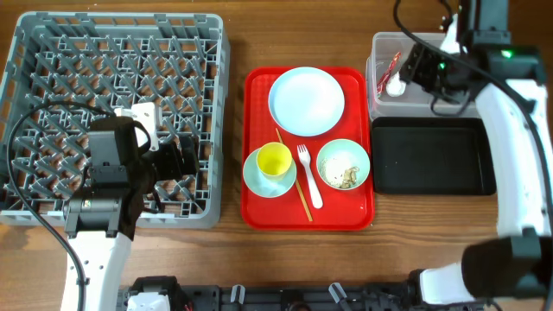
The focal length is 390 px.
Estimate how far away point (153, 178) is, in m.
0.61
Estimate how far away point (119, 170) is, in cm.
52.6
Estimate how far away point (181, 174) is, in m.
0.65
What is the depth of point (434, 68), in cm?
63.2
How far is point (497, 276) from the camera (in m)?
0.42
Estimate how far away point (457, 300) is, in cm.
58.6
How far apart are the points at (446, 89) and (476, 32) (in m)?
0.12
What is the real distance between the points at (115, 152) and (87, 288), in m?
0.17
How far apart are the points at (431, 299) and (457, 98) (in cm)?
33.7
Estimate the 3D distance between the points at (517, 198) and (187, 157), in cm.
47.5
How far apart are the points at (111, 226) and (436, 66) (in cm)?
52.9
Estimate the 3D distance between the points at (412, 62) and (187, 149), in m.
0.41
